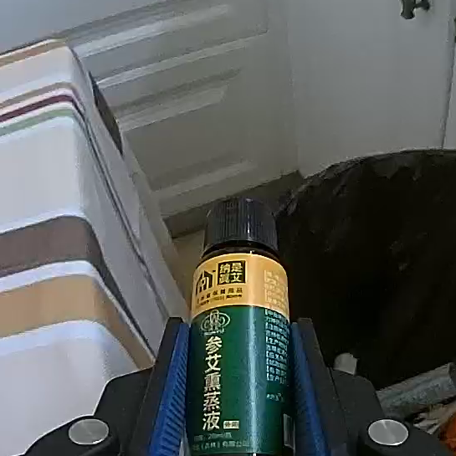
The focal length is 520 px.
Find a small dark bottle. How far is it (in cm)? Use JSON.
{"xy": [241, 300], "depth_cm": 11.4}
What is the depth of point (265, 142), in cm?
97.2
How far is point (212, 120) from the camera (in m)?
0.899
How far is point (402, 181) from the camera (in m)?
0.335
